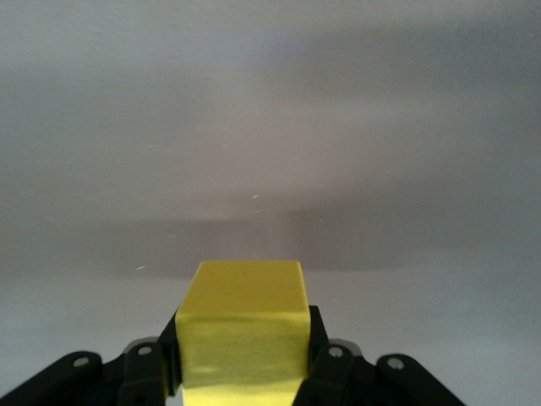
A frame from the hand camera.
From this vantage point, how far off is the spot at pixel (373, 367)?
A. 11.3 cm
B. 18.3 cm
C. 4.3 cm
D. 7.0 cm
A
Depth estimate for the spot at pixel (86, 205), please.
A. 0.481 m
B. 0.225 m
B
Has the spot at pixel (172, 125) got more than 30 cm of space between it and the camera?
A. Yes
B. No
B
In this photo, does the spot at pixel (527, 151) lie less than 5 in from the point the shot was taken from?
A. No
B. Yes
A
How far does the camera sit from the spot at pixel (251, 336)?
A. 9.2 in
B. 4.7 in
B
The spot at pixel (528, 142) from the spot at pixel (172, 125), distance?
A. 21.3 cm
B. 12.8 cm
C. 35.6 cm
A
